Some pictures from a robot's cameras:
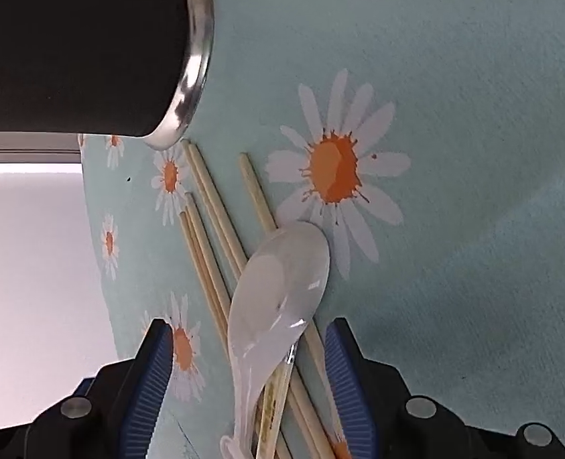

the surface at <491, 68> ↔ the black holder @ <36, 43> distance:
183 mm.
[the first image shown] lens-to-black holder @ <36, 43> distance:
152 mm.
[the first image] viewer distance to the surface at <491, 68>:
90 mm.
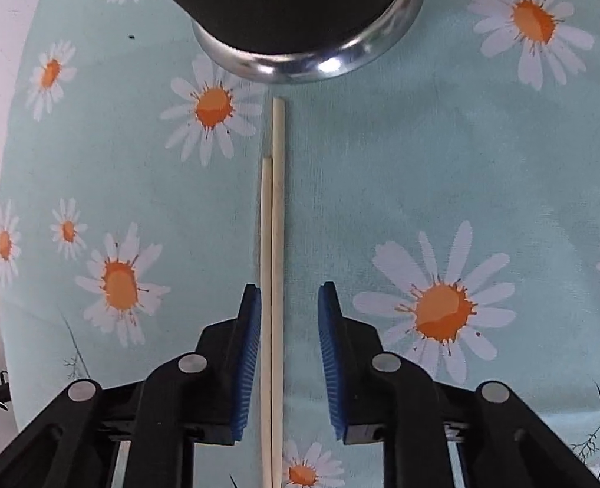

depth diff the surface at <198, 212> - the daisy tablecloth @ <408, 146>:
26 mm.
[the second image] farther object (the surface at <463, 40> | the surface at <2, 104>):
The surface at <2, 104>.
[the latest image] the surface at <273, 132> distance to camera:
146 mm.
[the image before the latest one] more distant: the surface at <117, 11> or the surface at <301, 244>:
The surface at <117, 11>.
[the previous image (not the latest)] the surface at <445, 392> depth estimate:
104 mm.
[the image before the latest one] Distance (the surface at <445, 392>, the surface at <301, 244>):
71 mm.
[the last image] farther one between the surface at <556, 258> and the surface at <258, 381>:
The surface at <258, 381>.
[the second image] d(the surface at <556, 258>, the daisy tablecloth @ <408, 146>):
77 mm.
